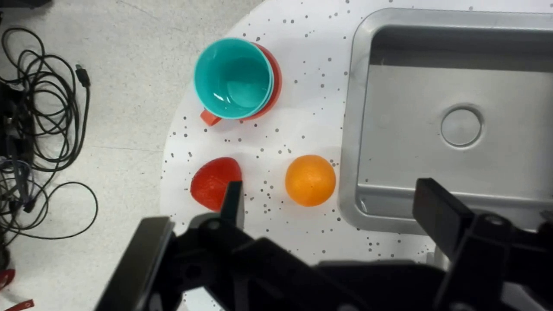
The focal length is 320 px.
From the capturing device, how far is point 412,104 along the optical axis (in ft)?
1.061

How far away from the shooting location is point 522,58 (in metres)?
0.292

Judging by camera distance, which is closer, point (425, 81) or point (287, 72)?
point (287, 72)

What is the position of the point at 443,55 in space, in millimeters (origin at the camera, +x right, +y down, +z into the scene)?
(157, -94, 297)

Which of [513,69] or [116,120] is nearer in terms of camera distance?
[513,69]

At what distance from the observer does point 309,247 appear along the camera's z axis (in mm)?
287

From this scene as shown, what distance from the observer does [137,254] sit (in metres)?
0.097

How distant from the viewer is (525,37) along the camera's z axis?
262 millimetres

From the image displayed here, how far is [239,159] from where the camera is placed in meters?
0.287

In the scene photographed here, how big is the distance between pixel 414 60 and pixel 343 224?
0.174 meters

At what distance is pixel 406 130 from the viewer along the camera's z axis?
328 millimetres

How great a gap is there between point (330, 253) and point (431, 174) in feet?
0.464

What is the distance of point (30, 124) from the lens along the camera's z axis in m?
0.903

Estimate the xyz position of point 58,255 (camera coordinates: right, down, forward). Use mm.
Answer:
(-662, 303, 966)

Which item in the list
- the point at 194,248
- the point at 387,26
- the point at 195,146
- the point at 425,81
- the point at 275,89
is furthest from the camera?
the point at 425,81

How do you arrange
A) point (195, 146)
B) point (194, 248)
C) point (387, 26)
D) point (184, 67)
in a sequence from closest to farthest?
1. point (194, 248)
2. point (387, 26)
3. point (195, 146)
4. point (184, 67)

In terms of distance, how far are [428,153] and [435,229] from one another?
0.211 m

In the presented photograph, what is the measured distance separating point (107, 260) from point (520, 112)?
1040 millimetres

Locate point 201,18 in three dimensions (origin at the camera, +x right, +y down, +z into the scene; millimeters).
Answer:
(-192, -355, 822)

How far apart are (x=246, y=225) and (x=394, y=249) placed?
13.3 centimetres

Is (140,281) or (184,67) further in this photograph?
(184,67)

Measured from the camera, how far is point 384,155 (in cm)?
33.4

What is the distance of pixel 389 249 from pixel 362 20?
7.76 inches
